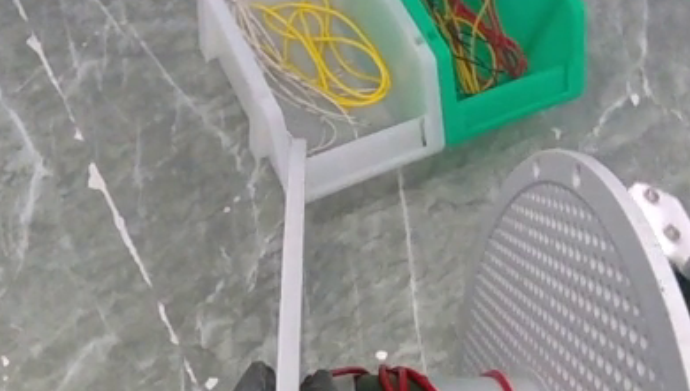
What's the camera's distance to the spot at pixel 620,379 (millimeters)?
141 mm.
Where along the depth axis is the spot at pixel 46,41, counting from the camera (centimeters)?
56.9 cm.
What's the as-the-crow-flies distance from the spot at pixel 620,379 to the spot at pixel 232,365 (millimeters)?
370 mm.
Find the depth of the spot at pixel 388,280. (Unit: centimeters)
52.3 cm.
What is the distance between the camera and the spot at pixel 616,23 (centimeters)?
65.5 cm.
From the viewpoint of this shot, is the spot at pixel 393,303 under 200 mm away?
No.
